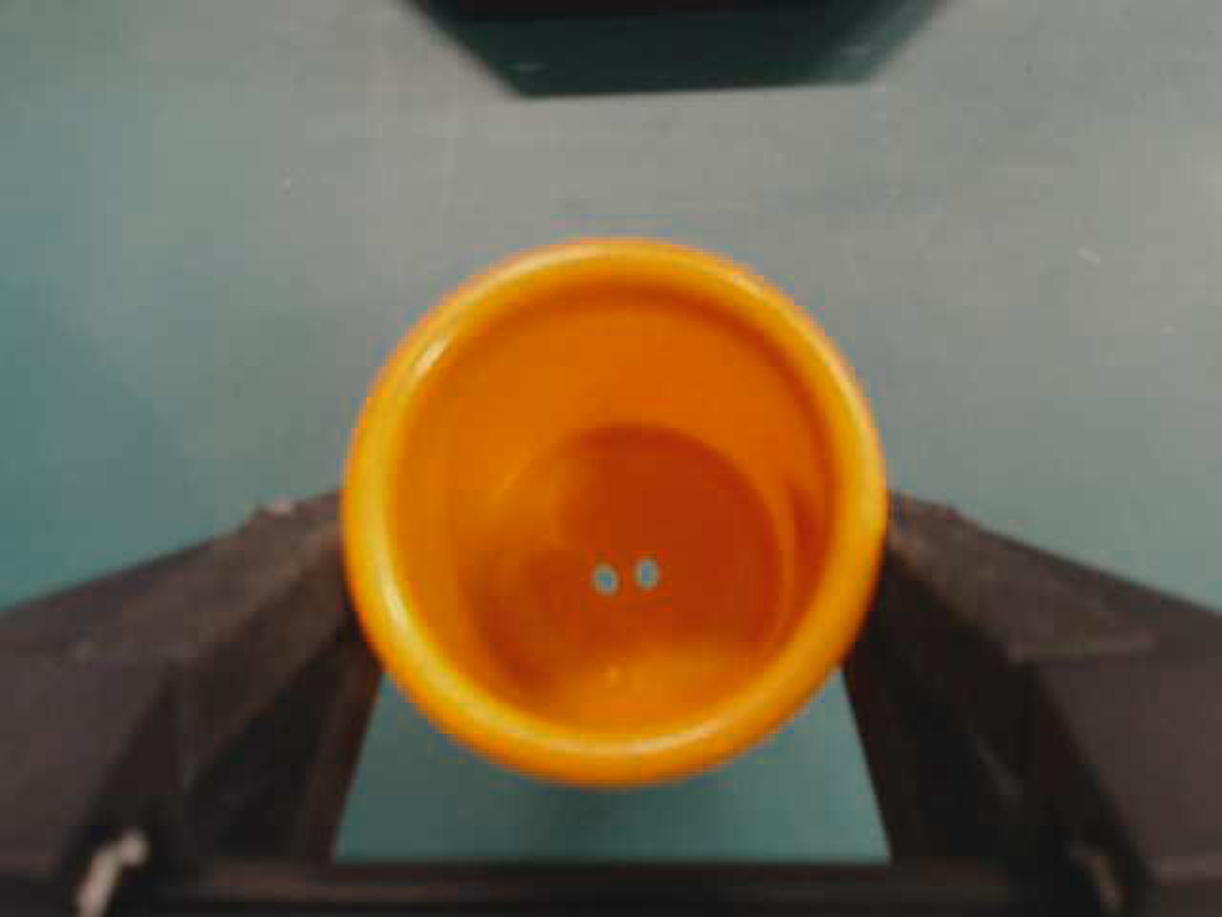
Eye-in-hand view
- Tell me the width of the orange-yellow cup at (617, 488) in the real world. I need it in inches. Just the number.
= 2.1
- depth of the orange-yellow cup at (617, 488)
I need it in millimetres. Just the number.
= 158
